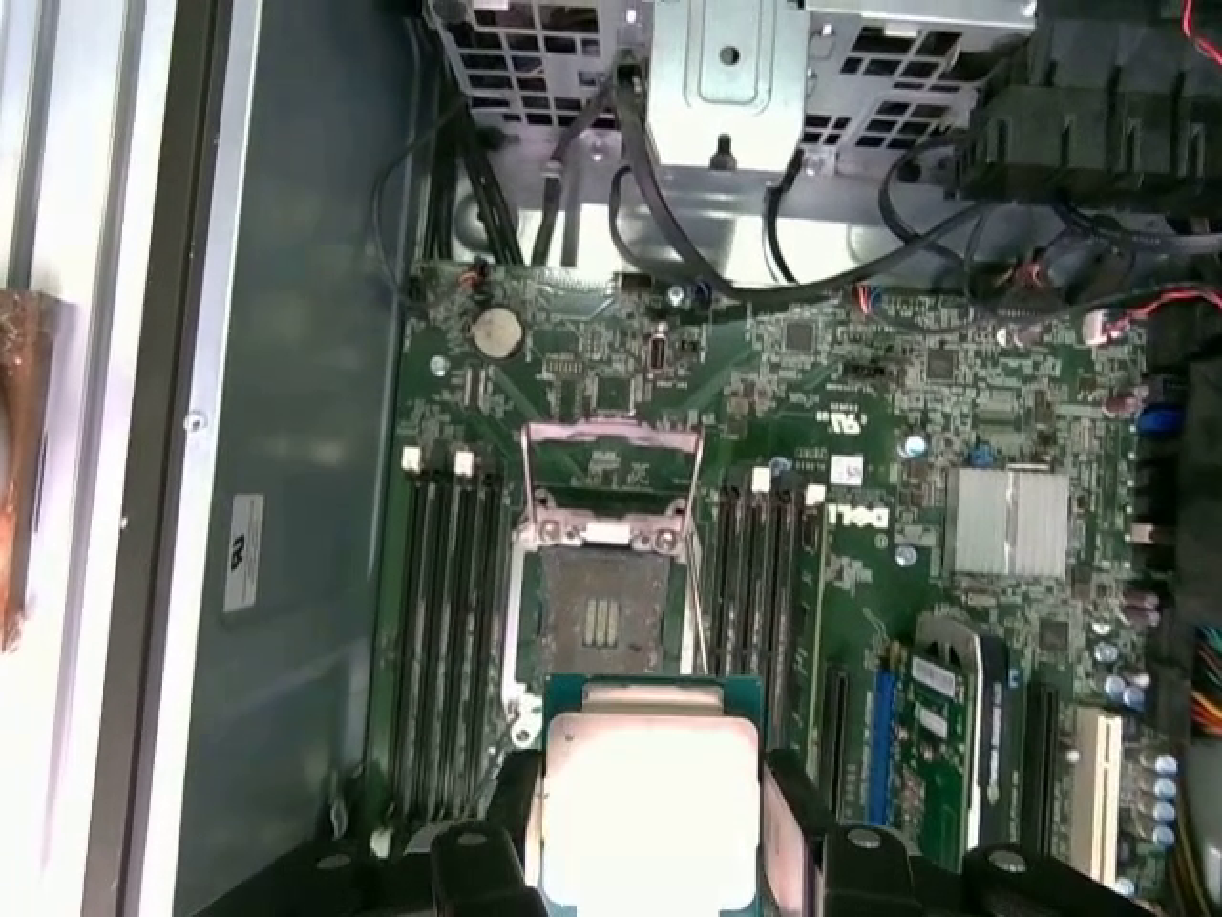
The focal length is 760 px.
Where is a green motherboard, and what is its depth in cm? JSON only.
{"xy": [631, 491], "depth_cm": 30.9}
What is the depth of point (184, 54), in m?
0.164
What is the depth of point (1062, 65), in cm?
23.8
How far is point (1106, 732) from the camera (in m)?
0.289
